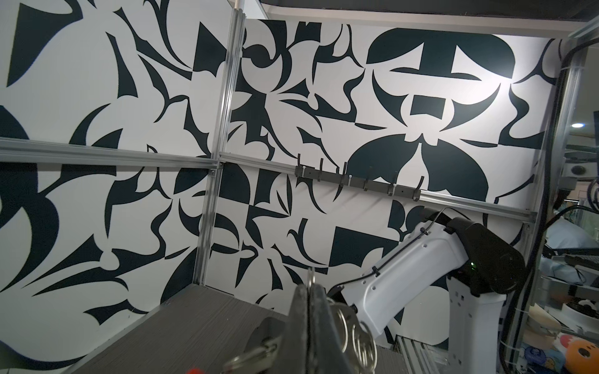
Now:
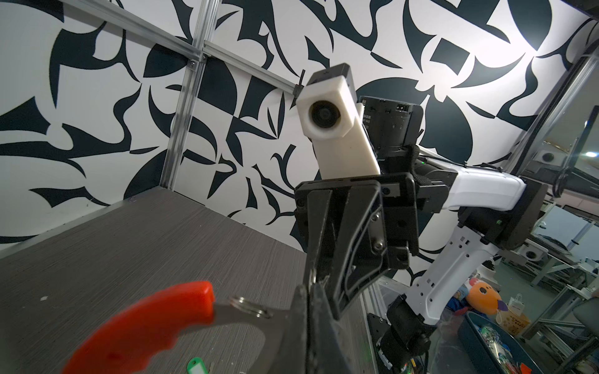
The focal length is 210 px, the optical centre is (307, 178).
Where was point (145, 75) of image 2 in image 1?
[175, 192]
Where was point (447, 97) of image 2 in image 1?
[440, 140]
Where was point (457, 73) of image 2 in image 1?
[440, 117]
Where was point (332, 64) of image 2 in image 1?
[324, 141]
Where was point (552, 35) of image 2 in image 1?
[520, 62]
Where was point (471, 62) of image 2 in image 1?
[450, 105]
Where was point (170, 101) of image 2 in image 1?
[196, 206]
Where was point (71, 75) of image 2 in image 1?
[120, 210]
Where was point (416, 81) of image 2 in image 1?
[403, 135]
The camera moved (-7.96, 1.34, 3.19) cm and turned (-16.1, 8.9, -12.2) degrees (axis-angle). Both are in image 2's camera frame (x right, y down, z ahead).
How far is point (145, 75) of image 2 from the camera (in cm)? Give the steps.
In image 1: (175, 192)
Lens distortion: small
Without the rotation = (175, 192) rotated by (16.1, -8.9, 12.2) degrees = (124, 93)
Disparity in x = 124 - 145 = -21 px
Pixels from centre = 124 - 307 = -183 px
Depth = (focal length · move right - pixels from centre · move ahead) / disparity = (210 · (-7.96) - (-183) · 3.19) / (-21) = (-1671.6 - (-583.77)) / (-21) = -1087.83 / (-21) = 51.8 cm
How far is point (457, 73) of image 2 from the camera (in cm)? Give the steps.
In image 1: (440, 117)
Lens distortion: small, but non-square pixels can throw off triangulation
Depth by eye ≈ 61.8 cm
